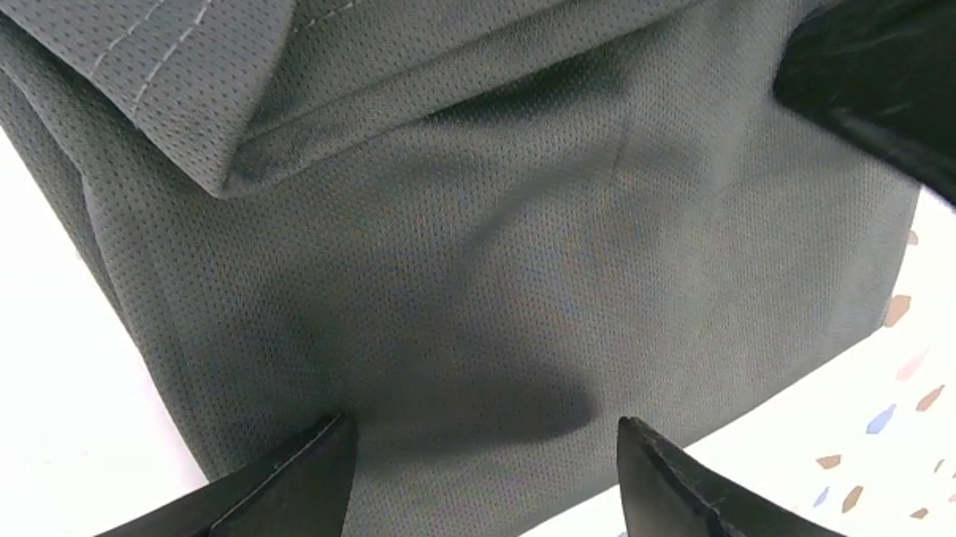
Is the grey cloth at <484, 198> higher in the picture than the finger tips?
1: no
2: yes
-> 2
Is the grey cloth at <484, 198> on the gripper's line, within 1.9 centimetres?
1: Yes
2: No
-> 2
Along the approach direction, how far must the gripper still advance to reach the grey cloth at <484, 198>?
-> 2.9 centimetres
